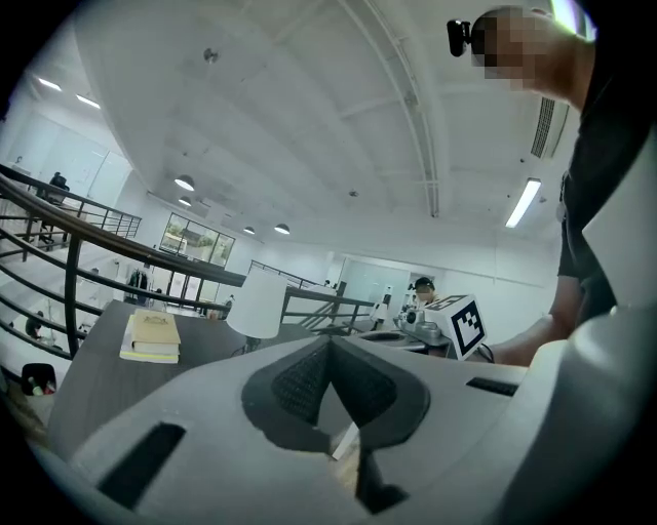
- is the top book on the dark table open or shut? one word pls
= shut
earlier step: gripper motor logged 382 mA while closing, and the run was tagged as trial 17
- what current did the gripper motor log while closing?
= it logged 382 mA.
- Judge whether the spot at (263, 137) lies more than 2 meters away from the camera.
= Yep.
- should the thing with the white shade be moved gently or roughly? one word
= gently
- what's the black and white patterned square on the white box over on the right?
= a fiducial marker
